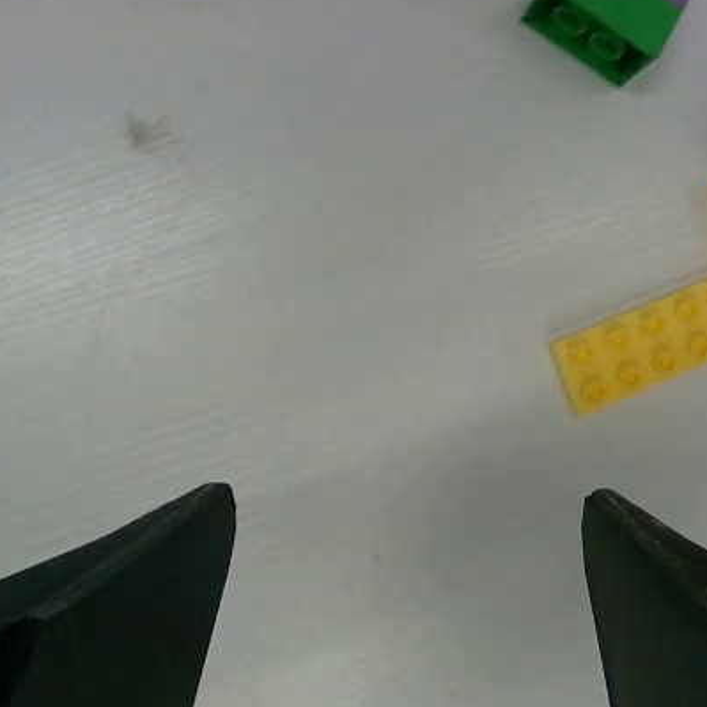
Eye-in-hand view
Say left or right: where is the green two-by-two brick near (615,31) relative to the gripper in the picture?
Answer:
Right
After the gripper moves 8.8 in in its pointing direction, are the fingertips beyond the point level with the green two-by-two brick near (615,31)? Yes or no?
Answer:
Yes
